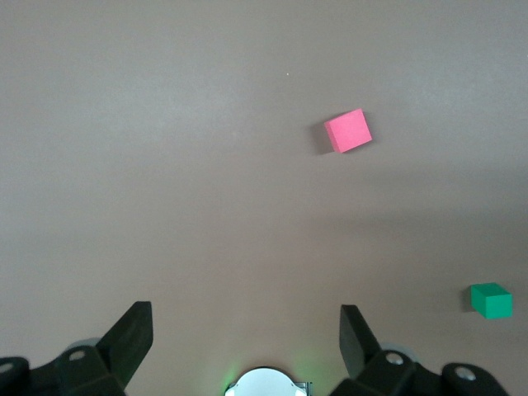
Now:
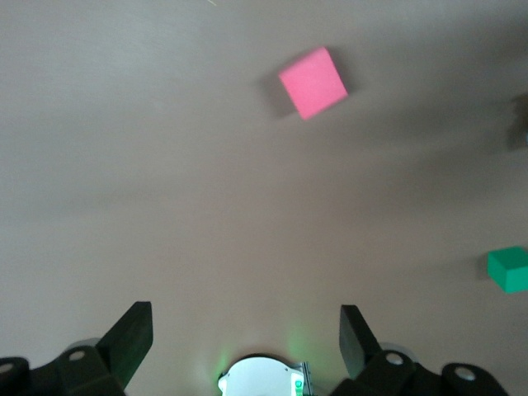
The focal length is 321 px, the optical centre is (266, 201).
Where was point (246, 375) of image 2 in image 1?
[253, 387]
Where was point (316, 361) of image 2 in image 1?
[318, 381]
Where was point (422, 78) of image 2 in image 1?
[421, 141]
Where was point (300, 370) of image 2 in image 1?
[304, 389]
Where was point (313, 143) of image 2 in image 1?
[341, 176]
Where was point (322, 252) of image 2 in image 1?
[337, 267]
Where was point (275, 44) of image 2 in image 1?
[324, 105]
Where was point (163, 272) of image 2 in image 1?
[203, 270]
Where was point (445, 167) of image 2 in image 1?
[436, 208]
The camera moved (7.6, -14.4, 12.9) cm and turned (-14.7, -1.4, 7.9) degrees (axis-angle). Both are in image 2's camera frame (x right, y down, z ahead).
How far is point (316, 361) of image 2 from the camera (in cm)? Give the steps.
Same point in image 1: (318, 381)
Lens distortion: small
Corrected for the turn = (318, 381) rotated by (14.7, 1.4, -7.9) degrees = (337, 277)
Parallax in y = 277 - 361 = -84 px
Pixels from centre = 277 - 201 = 76 px
Depth = (focal length * move down - pixels from centre * move ahead) / parallax = (321 * (-14.4) - 76 * 12.9) / (-84) = (-4622.4 - 980.4) / (-84) = -5602.8 / (-84) = 66.7 cm
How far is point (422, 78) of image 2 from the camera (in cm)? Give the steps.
Same point in image 1: (421, 141)
Lens distortion: small
Corrected for the turn = (421, 141) rotated by (14.7, 1.4, -7.9) degrees = (430, 23)
Parallax in y = 23 - 78 = -55 px
Pixels from centre = 23 - 201 = -178 px
Depth = (focal length * move down - pixels from centre * move ahead) / parallax = (321 * (-14.4) - (-178) * 12.9) / (-55) = (-4622.4 - (-2296.2)) / (-55) = -2326.2 / (-55) = 42.3 cm
